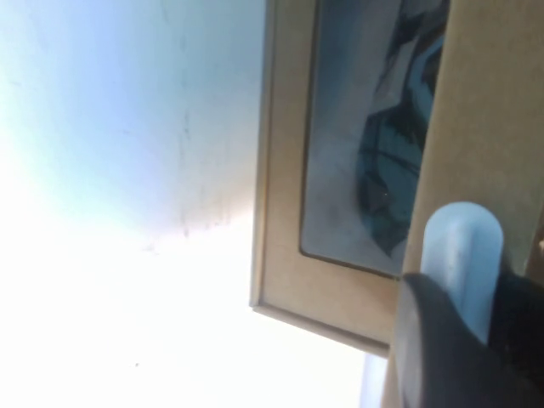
Prompt: At what distance from the camera does the surface at (83,196) appear (cm)?
Response: 21.0 cm

Prompt: Between the surface at (365,266) and the surface at (490,92), what's closest to the camera?
Response: the surface at (490,92)

Prompt: The surface at (41,19) from the surface at (286,323), distance (cm)?
Response: 26.0 cm

Prompt: What's the straight distance from the surface at (103,375) over to the surface at (260,76) (cm)?
Response: 19.2 cm

